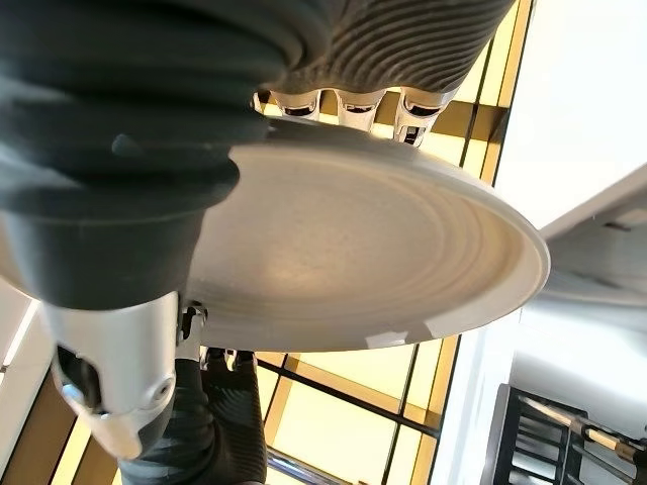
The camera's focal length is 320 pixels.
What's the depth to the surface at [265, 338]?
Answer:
Approximately 219 mm.
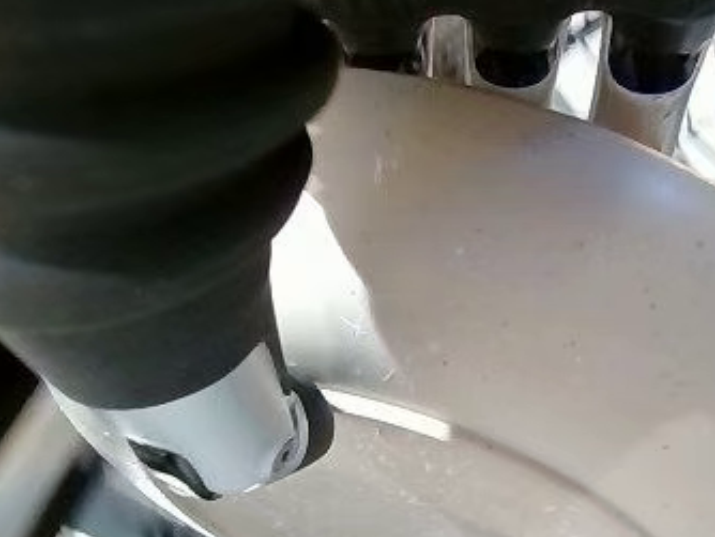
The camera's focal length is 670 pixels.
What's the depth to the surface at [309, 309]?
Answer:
Approximately 103 mm.
